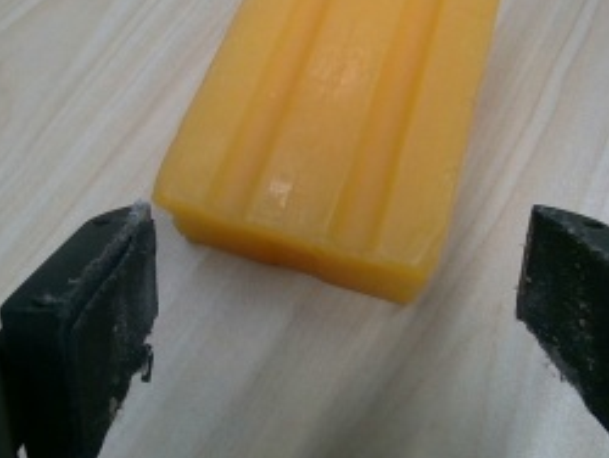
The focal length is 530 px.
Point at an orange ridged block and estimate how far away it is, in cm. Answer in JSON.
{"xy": [308, 179], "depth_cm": 12.8}
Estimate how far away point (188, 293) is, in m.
0.151
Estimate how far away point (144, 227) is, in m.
0.090
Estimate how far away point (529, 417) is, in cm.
13.1
